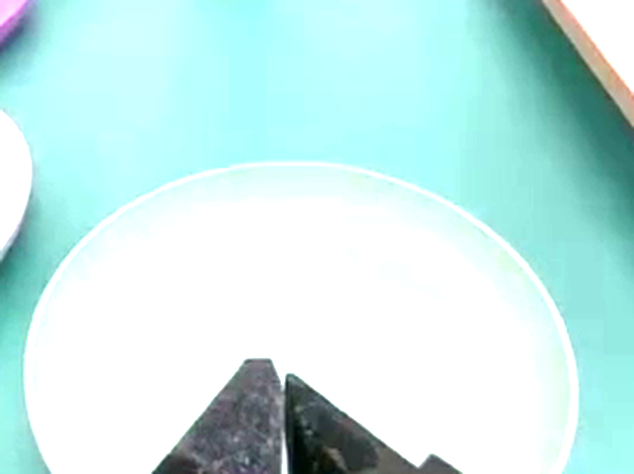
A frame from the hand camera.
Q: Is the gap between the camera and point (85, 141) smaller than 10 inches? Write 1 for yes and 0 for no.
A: 0
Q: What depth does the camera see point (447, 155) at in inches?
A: Around 16 inches.
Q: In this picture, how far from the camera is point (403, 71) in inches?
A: Around 18 inches.
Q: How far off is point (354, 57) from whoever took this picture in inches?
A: Around 18 inches.
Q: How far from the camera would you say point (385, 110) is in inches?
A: Around 17 inches.
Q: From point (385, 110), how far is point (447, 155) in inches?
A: Around 2 inches.
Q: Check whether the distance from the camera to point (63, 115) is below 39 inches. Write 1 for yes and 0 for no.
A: 1
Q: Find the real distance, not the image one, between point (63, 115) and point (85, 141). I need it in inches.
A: Around 1 inch.
